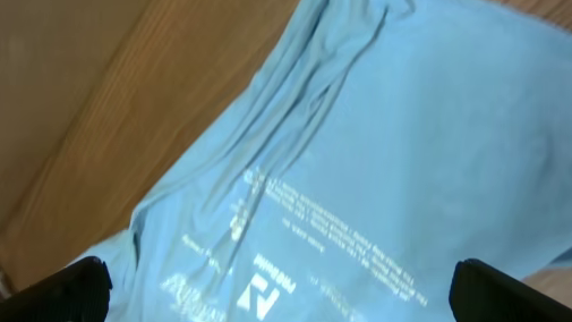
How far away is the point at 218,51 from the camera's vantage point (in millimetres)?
427

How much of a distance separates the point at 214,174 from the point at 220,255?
10.0cm

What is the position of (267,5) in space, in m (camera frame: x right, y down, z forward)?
(-0.020, -0.171, 0.394)

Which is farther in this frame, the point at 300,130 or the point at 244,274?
the point at 244,274

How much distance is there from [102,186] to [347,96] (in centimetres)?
38.4

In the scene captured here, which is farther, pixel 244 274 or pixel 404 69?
pixel 244 274

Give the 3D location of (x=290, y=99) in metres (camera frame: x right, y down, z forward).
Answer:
(0.005, -0.065, 0.385)

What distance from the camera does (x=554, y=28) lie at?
29.1 centimetres

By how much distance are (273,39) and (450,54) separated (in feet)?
0.59

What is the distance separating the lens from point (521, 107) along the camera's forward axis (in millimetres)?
307

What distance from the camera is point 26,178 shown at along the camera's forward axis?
58.9 centimetres

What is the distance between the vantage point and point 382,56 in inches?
13.74

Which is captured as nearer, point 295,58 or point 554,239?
point 554,239

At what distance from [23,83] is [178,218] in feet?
0.82

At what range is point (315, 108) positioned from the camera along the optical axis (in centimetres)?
38.2

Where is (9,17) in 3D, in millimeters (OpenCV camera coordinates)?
(-283, -147, 361)

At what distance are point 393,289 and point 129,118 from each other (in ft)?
1.29

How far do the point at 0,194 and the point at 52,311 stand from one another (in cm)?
64.9

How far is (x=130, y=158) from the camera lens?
0.50 metres

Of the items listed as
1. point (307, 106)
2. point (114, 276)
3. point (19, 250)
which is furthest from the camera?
point (19, 250)

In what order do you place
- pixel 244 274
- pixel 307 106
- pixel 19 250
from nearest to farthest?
pixel 307 106 → pixel 244 274 → pixel 19 250

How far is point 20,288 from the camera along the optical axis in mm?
652

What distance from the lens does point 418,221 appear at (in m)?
0.35
